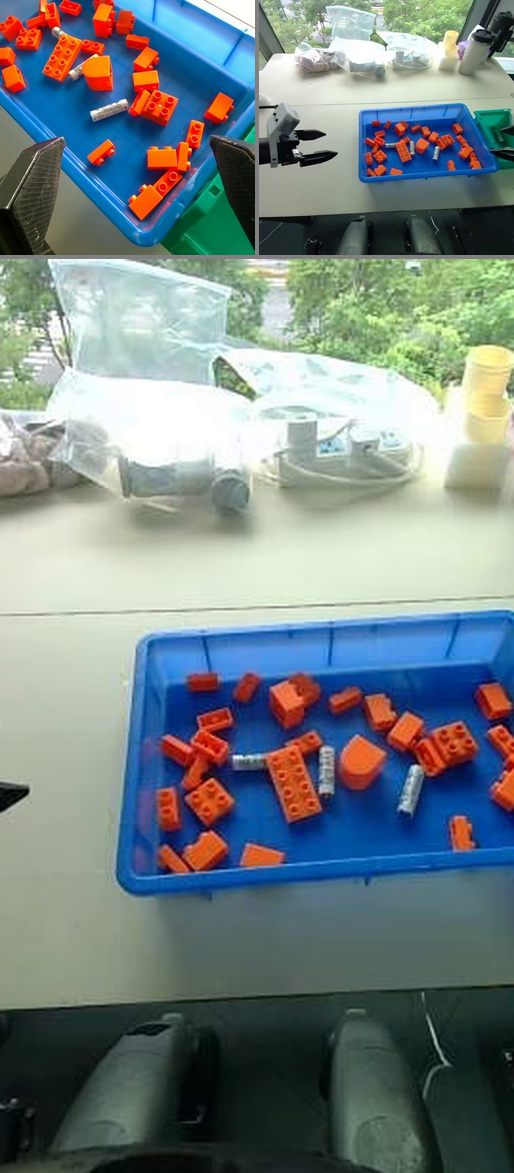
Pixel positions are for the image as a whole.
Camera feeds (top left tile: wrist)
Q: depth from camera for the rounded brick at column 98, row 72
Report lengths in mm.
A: Roughly 242 mm.
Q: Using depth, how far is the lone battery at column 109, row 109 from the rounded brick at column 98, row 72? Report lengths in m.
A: Roughly 0.044 m.
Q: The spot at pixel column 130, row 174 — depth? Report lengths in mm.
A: Roughly 228 mm.
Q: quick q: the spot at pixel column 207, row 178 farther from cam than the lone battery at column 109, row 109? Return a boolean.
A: False
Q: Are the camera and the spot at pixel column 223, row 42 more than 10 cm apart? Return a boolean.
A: True
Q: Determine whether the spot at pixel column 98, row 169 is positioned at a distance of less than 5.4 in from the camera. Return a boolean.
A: False
